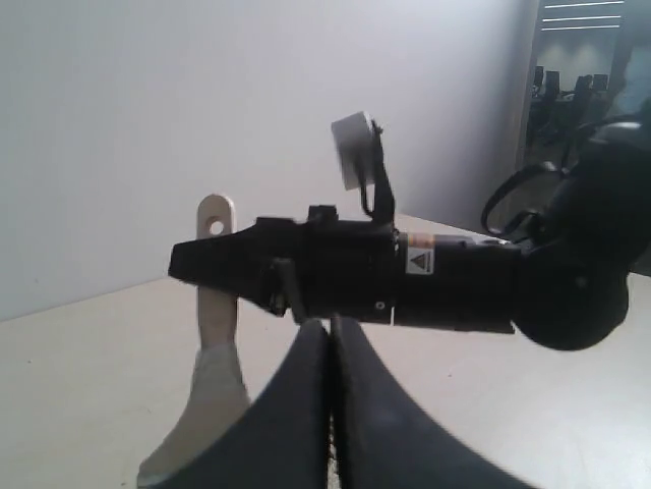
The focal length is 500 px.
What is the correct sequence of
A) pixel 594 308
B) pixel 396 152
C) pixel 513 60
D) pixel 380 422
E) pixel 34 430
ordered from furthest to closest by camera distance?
1. pixel 513 60
2. pixel 396 152
3. pixel 34 430
4. pixel 594 308
5. pixel 380 422

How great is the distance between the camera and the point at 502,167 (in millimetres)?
1328

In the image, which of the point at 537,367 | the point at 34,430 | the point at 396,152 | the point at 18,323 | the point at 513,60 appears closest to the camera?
the point at 34,430

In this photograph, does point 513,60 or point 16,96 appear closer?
point 16,96

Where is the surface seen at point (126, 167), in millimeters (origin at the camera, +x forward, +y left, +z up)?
(683, 268, 73)

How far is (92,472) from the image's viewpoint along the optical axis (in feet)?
1.300

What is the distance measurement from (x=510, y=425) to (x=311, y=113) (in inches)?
23.06

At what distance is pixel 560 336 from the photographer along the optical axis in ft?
0.825

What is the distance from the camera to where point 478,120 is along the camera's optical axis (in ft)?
3.925

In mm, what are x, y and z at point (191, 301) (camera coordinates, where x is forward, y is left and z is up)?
(691, 182, -109)

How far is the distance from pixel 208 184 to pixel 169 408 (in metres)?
0.378

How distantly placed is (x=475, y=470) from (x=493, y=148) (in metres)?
1.298

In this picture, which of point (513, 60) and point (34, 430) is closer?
point (34, 430)

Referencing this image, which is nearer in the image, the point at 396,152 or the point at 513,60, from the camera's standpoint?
the point at 396,152

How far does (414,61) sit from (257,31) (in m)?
0.369

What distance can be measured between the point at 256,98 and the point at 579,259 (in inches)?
24.40

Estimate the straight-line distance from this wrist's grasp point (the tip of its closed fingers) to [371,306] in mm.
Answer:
150

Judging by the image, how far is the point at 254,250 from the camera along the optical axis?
0.274m

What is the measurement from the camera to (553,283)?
252 mm

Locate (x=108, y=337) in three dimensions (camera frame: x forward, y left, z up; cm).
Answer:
(59.7, 25.5, -13.7)

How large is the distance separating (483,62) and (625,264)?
39.56 inches

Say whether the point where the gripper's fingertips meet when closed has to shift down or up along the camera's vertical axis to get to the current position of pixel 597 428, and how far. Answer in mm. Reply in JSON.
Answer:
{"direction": "down", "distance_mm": 148}

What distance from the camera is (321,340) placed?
103 millimetres

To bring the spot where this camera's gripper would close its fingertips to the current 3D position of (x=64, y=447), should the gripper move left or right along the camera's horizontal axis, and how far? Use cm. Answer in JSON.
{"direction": "left", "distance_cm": 21.8}

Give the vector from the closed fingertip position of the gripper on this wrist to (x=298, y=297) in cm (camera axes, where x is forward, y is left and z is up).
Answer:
(14.9, 1.5, -0.9)

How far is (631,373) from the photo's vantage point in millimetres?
522

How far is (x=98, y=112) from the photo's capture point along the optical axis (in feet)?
2.105
